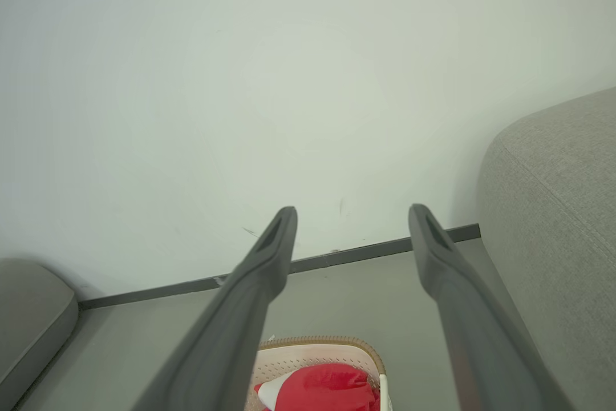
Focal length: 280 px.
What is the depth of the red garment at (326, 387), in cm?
42.5
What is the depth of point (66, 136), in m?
0.605
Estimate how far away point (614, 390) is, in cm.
20.8
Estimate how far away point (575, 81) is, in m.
0.455
